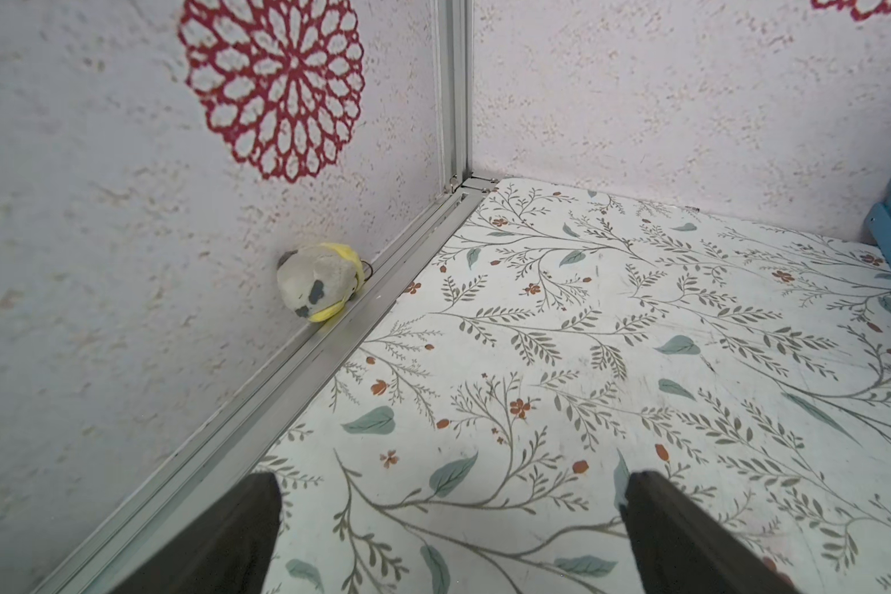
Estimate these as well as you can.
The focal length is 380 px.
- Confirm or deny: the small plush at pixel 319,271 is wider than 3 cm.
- yes
